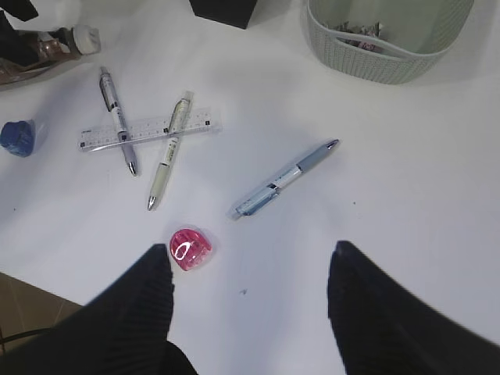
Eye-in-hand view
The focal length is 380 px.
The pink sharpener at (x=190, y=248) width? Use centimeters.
4.2 cm.
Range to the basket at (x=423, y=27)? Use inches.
17.9 in.
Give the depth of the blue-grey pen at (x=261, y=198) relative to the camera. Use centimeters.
42.0 cm.
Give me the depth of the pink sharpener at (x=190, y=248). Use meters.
0.406 m.
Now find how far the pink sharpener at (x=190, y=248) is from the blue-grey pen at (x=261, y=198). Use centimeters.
9.2 cm.
